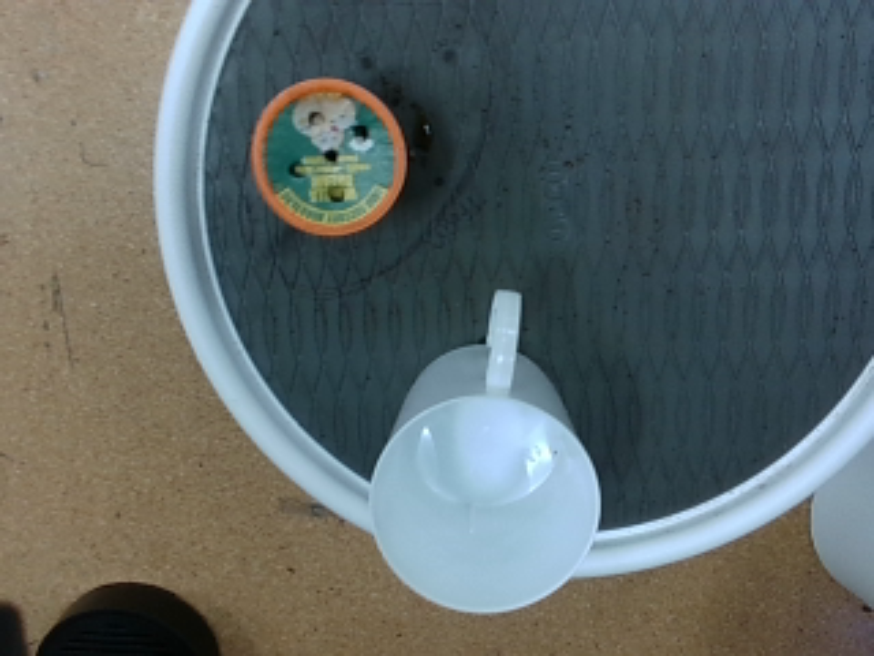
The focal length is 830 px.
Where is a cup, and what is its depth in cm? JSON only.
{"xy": [487, 507], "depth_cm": 33.1}
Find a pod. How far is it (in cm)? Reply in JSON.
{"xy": [329, 157], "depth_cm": 27.8}
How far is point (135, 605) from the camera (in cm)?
54.9
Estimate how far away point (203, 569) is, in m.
0.56
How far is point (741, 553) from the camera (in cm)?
54.8
